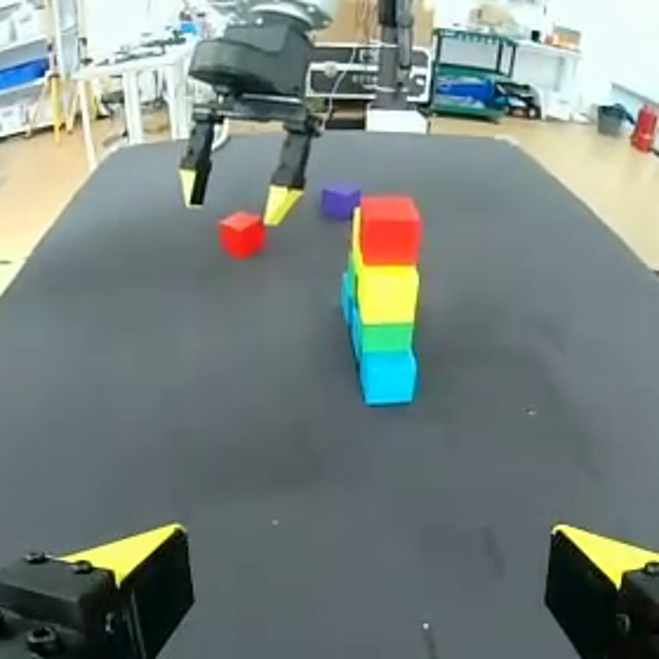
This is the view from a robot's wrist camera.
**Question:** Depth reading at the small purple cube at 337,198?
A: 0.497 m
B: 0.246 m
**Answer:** A

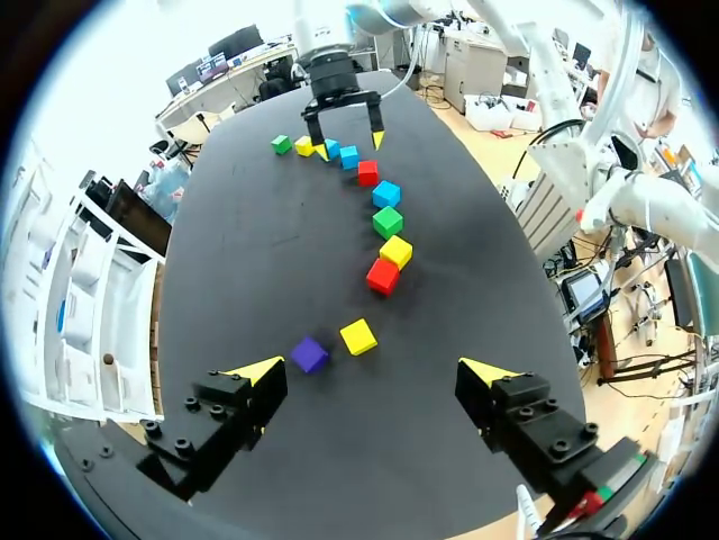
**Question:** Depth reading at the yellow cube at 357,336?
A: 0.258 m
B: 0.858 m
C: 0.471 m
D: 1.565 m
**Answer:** A

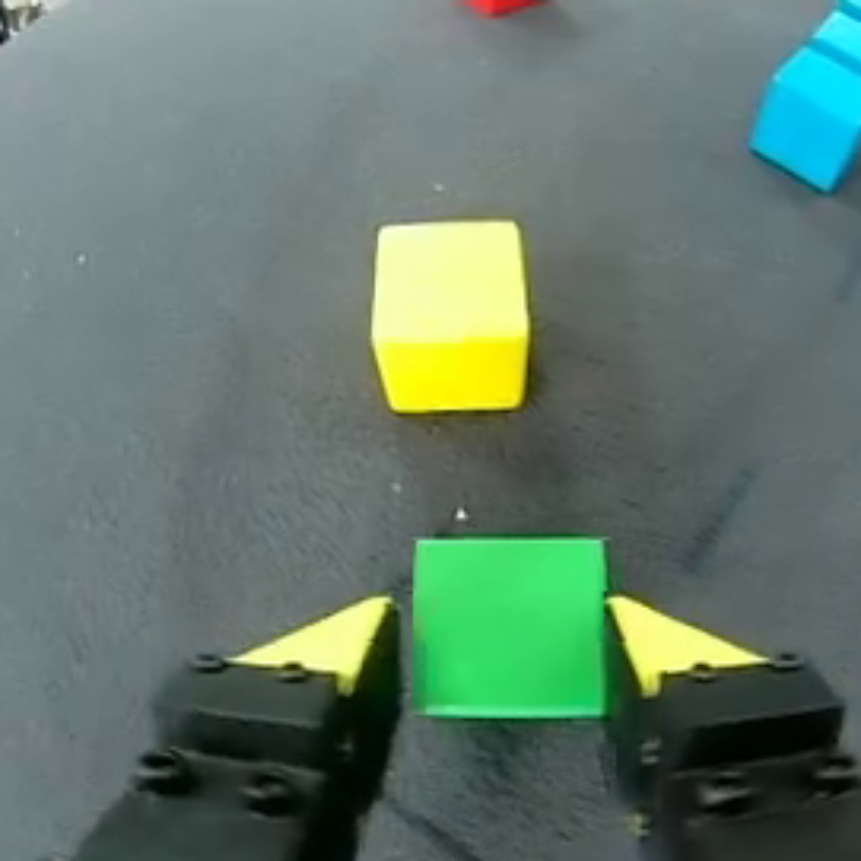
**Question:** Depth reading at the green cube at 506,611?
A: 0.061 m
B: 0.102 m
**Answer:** B

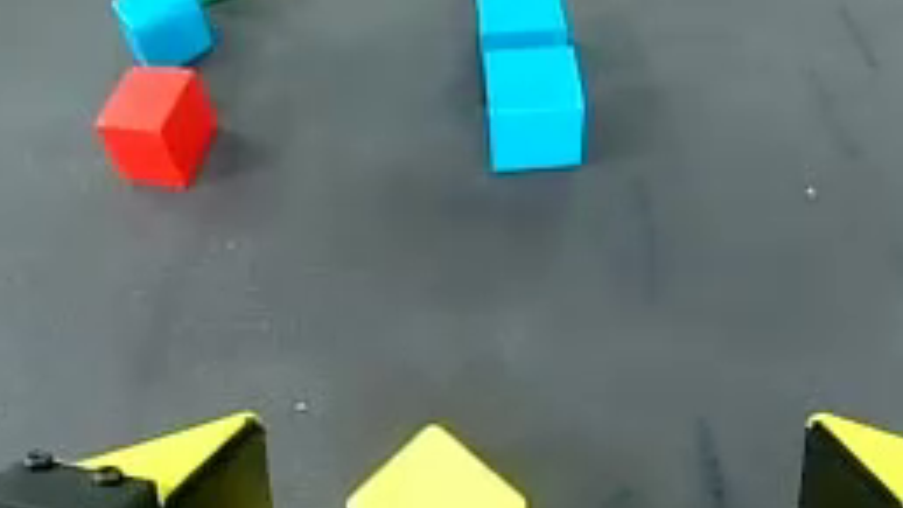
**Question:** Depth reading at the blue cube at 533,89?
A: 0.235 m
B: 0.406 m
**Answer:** A

